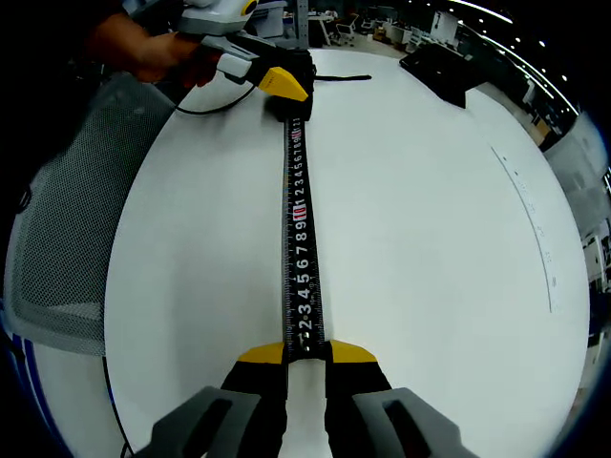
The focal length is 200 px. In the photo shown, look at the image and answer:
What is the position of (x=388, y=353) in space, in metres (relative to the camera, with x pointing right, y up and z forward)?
(0.059, -0.084, 0.125)

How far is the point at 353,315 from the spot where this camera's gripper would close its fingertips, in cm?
3.2

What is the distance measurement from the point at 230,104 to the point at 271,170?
0.167 m

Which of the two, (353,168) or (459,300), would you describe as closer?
(459,300)

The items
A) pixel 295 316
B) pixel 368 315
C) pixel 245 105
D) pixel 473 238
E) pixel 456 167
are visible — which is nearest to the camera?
pixel 295 316

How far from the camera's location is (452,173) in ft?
0.608

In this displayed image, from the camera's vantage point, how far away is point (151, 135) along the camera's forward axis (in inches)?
9.66

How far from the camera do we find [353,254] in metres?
0.153

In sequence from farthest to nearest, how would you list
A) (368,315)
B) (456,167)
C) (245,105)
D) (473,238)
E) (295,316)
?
(245,105) → (456,167) → (473,238) → (368,315) → (295,316)

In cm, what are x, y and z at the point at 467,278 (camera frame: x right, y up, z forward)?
(14.8, -3.5, 14.3)

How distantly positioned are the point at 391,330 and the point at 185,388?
17.5 centimetres

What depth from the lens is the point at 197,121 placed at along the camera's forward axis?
8.86 inches

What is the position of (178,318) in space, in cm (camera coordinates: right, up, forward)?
(-10.7, -6.4, 13.4)

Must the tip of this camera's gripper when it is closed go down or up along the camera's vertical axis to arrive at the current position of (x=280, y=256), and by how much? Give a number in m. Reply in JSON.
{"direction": "up", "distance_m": 0.050}

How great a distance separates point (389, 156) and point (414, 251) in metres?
0.105

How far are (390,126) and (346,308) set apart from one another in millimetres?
219

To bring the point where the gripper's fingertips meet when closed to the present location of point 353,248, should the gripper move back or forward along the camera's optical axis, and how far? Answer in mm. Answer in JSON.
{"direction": "forward", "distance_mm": 29}

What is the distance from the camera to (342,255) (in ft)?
0.500

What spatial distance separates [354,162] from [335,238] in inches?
3.29

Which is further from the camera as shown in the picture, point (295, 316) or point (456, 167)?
point (456, 167)

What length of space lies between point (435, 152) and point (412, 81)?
0.775 feet

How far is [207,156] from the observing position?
0.195 meters

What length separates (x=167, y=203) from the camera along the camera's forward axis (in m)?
0.174

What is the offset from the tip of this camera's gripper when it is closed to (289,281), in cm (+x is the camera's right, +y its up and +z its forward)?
(-1.5, 3.6, -0.2)

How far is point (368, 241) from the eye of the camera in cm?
15.6

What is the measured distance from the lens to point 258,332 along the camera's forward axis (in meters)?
0.132

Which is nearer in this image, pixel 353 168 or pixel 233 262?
pixel 233 262
